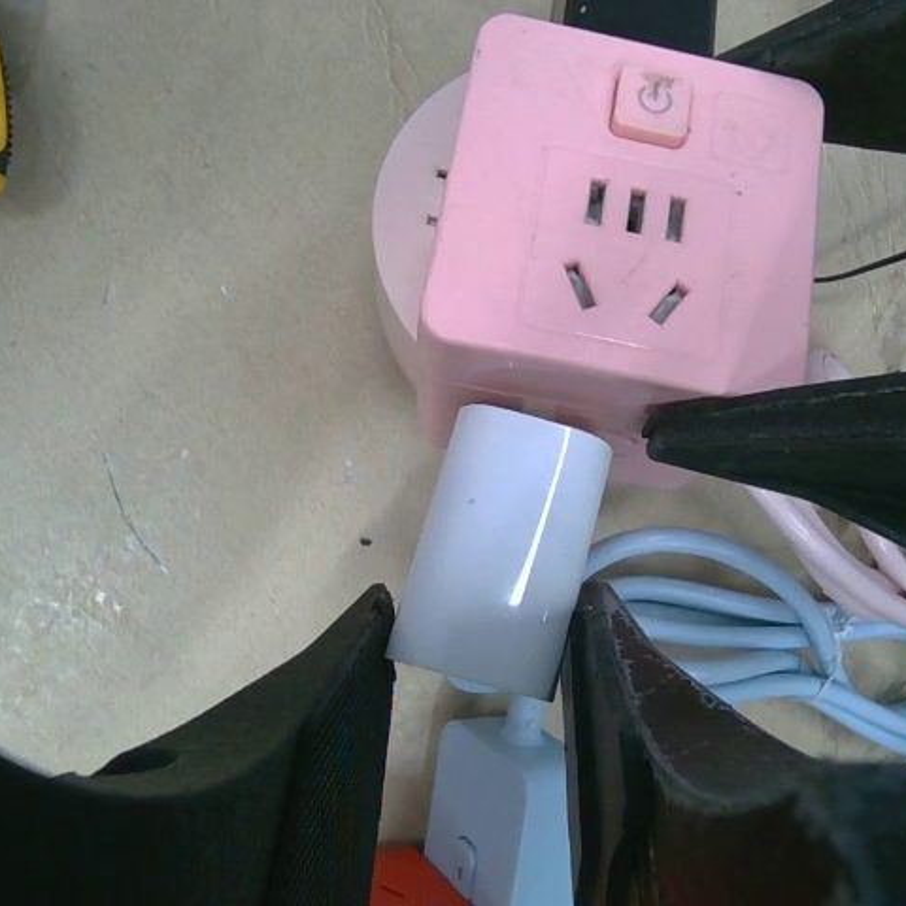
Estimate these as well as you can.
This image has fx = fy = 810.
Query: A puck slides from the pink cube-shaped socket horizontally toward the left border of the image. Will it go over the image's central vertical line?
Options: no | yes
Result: yes
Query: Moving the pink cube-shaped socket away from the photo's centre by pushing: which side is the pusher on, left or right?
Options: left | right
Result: left
